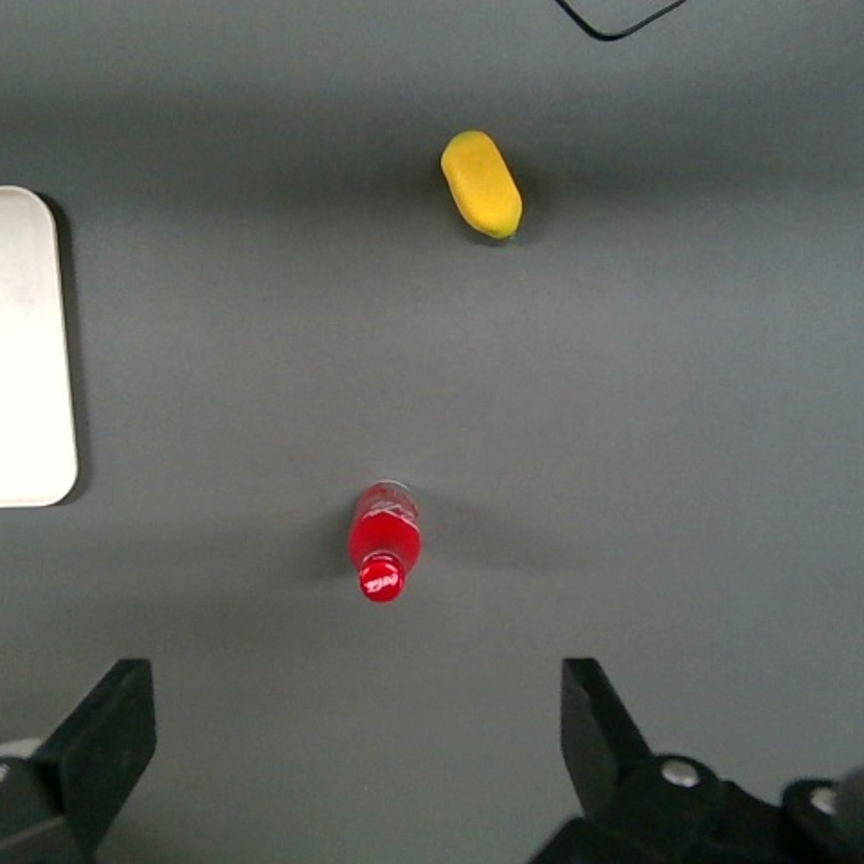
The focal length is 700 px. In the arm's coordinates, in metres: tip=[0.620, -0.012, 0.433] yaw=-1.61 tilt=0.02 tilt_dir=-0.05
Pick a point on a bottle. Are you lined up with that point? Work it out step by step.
Bottle: pixel (386, 539)
Spot straight below the gripper: (385, 439)
Gap right in the picture: about 0.002 m
Gap up in the picture: about -0.050 m
Picture right, in the arm's axes = (cos(yaw), sin(yaw)) = (cos(-1.61), sin(-1.61)) = (-0.039, -0.999)
Picture up, in the arm's axes = (-sin(yaw), cos(yaw)) = (0.999, -0.039)
Move = gap right * picture right + gap up * picture up = 0.002 * (-0.039, -0.999) + (-0.050) * (0.999, -0.039) = (-0.050, 0.000) m
New position = tip + move = (0.620, -0.012) + (-0.050, 0.000) = (0.570, -0.012) m
Distance to move = sqrt((-0.050)^2 + 0.000^2) = 0.050 m
Lined up (within 0.02 m)? 0.050 >= 0.02, so no
